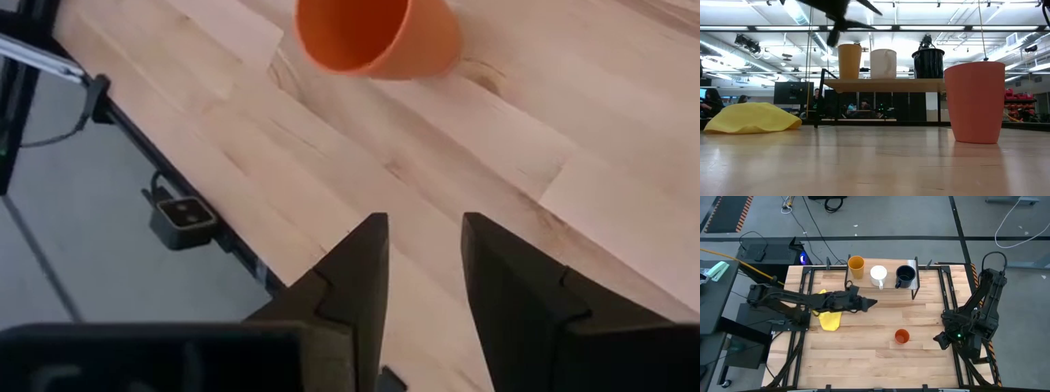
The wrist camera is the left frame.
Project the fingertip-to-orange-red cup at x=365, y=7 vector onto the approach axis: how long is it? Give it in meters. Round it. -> 0.22 metres
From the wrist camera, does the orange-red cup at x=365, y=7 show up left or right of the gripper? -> left
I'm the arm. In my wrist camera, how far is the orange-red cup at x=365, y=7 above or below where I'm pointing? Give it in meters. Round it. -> 0.04 metres up
